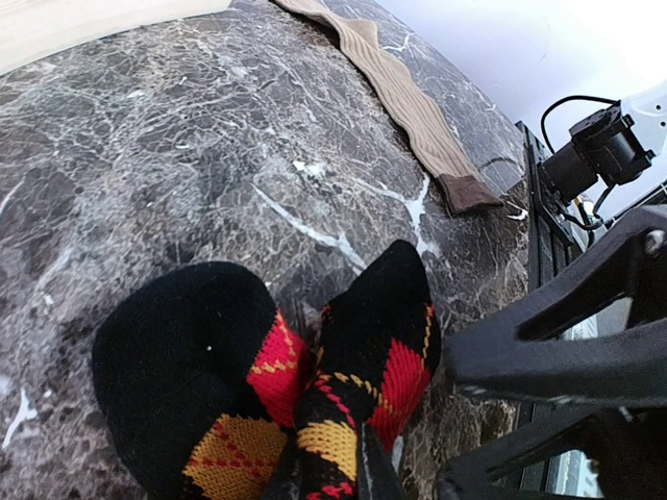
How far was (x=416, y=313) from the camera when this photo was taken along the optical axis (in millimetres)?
108

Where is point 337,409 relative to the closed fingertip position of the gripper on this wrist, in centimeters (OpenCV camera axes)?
(0.1, -1.6, -1.2)

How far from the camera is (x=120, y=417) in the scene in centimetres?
7.1

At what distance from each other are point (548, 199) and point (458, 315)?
0.270 m

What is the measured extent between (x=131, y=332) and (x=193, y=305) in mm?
17

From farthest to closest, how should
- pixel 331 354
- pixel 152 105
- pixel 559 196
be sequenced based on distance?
pixel 559 196 > pixel 152 105 > pixel 331 354

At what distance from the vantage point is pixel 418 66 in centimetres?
37.3

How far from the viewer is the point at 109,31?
14.8cm

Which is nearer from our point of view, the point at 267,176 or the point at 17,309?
the point at 17,309

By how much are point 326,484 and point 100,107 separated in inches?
6.40

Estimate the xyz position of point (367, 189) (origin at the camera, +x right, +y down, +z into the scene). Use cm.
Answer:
(2.4, -3.4, 19.1)

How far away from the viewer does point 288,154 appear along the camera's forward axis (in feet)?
0.567

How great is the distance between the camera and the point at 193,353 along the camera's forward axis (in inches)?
3.31

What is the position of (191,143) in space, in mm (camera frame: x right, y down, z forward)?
(-58, -48, 145)

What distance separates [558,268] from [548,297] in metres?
0.283

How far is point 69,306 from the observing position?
8.9cm

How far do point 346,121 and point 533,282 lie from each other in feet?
0.617

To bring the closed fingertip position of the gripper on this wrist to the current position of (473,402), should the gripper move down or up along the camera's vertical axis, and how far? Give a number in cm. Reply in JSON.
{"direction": "down", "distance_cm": 2.0}

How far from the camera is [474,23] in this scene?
48.4 centimetres

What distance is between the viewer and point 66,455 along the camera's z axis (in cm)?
6.9

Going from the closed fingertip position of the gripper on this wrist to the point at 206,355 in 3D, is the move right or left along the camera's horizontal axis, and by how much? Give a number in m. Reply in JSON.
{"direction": "left", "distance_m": 0.033}

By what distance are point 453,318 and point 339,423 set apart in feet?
0.391

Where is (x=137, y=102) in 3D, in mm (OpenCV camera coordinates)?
(-86, -69, 140)

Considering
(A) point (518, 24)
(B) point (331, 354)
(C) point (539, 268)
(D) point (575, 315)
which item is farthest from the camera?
(A) point (518, 24)

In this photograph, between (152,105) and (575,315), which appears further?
(152,105)

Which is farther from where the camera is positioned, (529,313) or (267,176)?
(267,176)

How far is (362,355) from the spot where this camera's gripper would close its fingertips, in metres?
0.027
